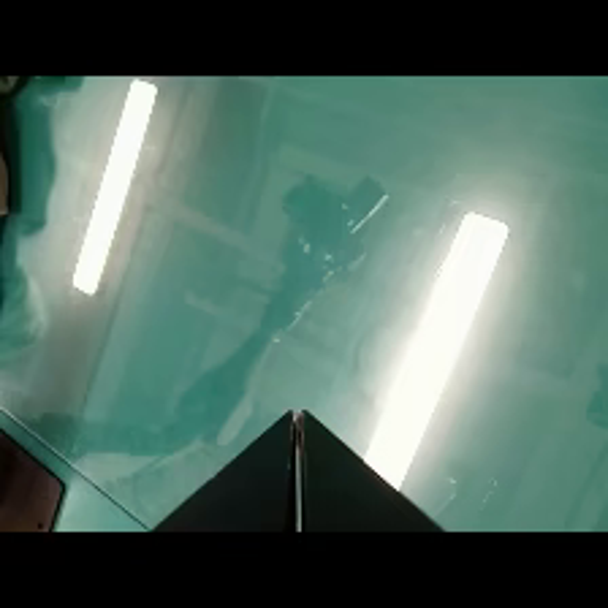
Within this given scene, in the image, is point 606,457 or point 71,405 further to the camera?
point 71,405

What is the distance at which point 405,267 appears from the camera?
0.45 meters

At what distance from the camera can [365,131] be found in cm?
46.6

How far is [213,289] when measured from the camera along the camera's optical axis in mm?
542

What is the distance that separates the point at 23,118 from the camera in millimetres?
683

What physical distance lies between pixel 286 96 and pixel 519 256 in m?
0.23

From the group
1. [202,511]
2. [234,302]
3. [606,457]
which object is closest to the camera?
[202,511]

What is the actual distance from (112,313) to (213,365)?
0.434 feet

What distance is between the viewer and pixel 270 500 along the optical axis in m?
0.12

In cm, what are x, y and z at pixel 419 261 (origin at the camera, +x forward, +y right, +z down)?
(44.3, 11.1, -5.4)

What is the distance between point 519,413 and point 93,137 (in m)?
0.47

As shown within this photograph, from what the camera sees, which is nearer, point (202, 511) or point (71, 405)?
point (202, 511)

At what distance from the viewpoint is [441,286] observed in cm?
43.5

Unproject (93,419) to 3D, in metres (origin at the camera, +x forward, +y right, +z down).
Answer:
(0.623, -0.171, 0.082)

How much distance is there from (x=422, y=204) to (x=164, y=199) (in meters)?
0.24

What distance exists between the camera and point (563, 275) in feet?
1.29

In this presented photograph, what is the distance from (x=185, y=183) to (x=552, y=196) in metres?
0.30

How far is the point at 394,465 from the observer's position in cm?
45.3

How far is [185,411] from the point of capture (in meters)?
0.56

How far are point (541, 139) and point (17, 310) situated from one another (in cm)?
54.3

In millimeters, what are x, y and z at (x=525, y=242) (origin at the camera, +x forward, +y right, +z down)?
(405, 170, -62)

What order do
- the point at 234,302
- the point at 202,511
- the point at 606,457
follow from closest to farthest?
the point at 202,511, the point at 606,457, the point at 234,302

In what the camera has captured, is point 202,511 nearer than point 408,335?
Yes
